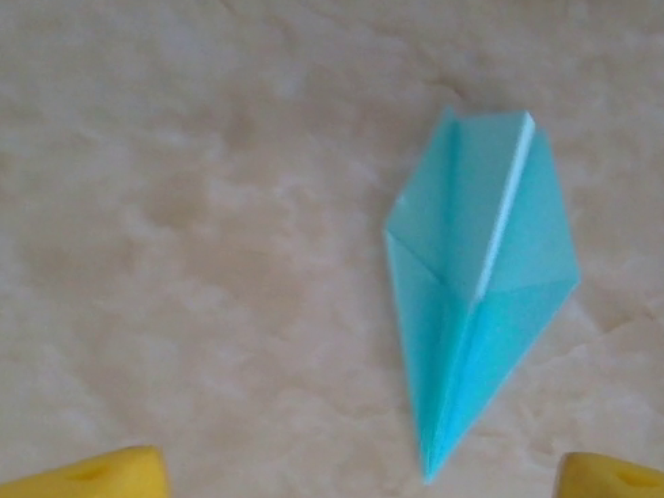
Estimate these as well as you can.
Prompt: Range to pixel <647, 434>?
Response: Around 0.279 m.

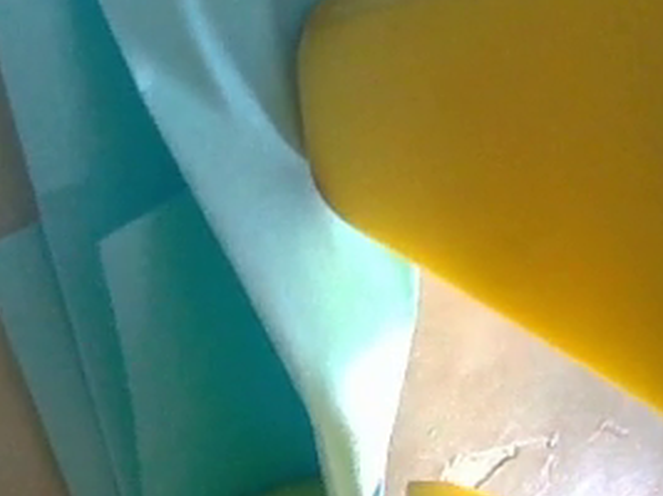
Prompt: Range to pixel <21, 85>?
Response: Around 0.068 m.

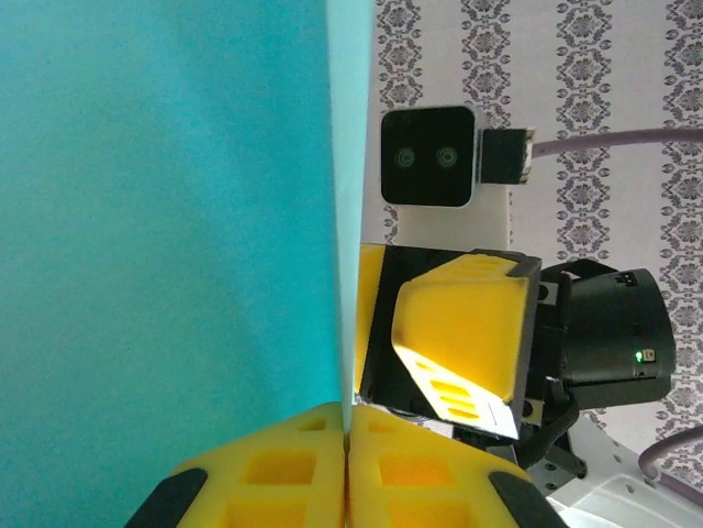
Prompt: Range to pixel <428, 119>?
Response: Around 0.183 m.

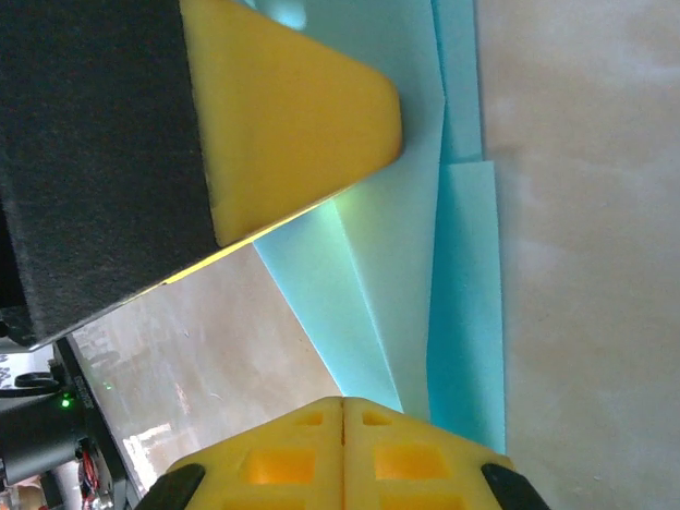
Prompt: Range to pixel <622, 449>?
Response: Around 0.068 m.

